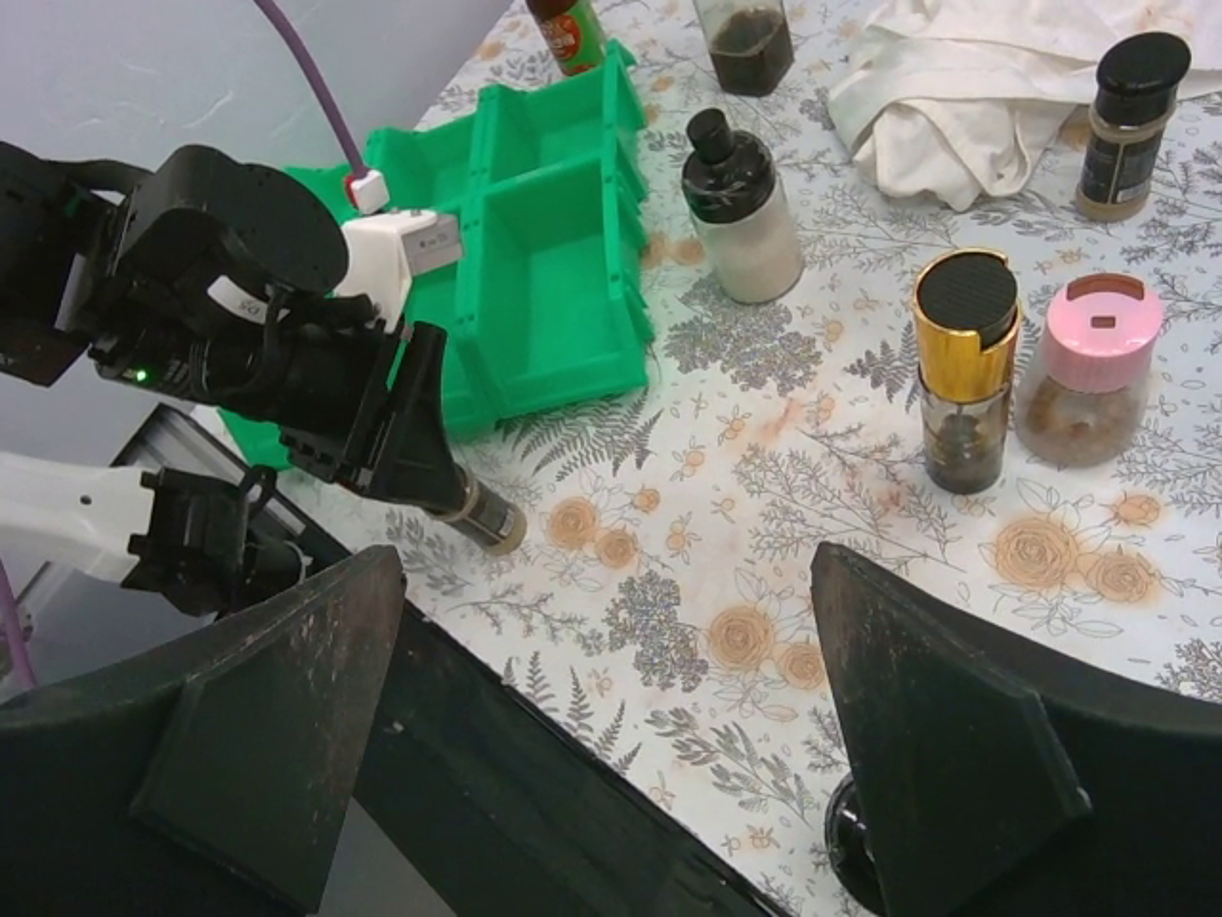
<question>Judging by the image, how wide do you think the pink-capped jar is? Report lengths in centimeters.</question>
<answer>5.6 centimetres</answer>
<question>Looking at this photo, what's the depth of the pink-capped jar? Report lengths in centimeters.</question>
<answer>37.0 centimetres</answer>
